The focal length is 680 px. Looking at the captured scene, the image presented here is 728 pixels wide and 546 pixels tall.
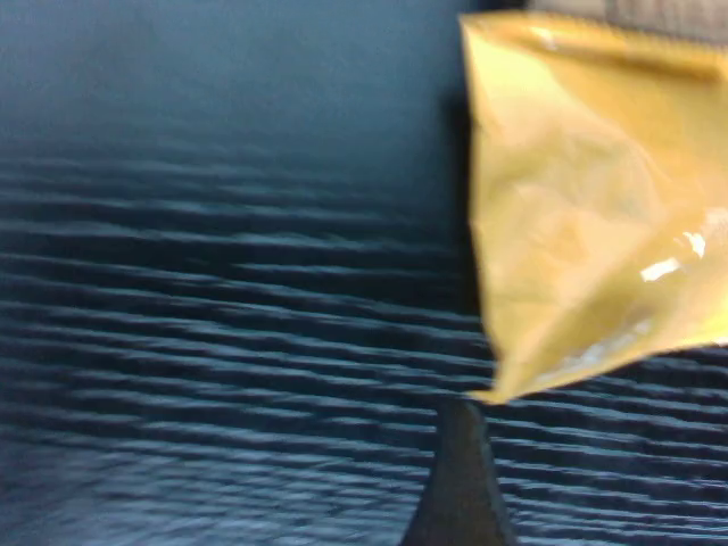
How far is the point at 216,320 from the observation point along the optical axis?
16.3cm

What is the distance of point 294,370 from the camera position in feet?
0.534

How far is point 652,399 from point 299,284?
0.294 ft

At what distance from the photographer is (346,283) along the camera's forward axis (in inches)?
6.46

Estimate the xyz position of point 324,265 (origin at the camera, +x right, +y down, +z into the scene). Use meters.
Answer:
(-0.008, -0.004, 0.164)

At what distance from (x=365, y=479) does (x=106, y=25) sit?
0.416ft

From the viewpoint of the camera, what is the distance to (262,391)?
0.532 feet

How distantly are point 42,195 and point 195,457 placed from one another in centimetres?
7.2

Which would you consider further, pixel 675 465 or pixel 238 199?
pixel 238 199

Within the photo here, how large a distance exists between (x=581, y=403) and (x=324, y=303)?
0.067 metres

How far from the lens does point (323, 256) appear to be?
0.539 feet

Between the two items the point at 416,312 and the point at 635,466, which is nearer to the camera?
the point at 635,466

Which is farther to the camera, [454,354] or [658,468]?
[454,354]

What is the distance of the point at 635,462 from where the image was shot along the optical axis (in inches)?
3.55

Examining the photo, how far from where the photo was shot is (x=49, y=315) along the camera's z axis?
162 mm

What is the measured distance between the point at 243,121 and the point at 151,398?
0.230ft

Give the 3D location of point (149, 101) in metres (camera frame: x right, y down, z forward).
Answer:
(-0.051, -0.044, 0.168)

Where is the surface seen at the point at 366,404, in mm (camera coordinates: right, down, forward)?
(2, 29, 163)

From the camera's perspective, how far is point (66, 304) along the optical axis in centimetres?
16.2

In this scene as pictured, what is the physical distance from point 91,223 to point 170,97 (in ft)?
0.118

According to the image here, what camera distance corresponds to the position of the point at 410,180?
16.8 centimetres
